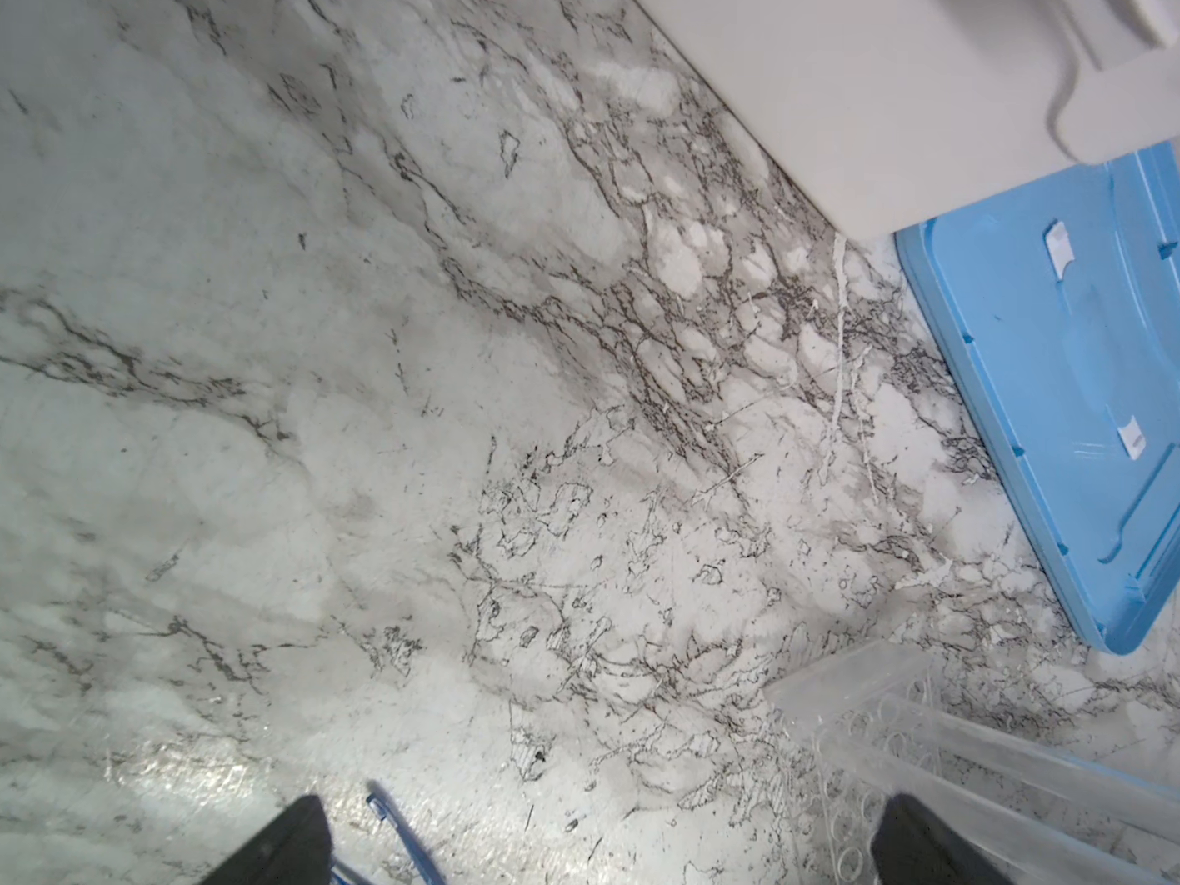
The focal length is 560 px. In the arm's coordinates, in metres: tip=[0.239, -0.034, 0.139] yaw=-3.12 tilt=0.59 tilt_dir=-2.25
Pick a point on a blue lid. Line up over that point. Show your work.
Blue lid: at (1063, 291)
Where the gripper would land: (454, 642)
Offset right in the picture ≈ 0.378 m
Offset up in the picture ≈ 0.174 m
Picture right, in the arm's axes = (cos(yaw), sin(yaw)) = (cos(-3.12), sin(-3.12)) = (-1.000, -0.022)
Picture up, in the arm's axes = (-sin(yaw), cos(yaw)) = (0.022, -1.000)
Move = offset right · picture right + offset up · picture up = 0.378 · (-1.000, -0.022) + 0.174 · (0.022, -1.000) = (-0.374, -0.182) m
Goal = tip + move = (0.239, -0.034) + (-0.374, -0.182) = (-0.135, -0.216) m
Length of the move = √((-0.374)² + (-0.182)²) = 0.416 m
Lined up already (within 0.02 m)? 0.416 ≥ 0.02, so no
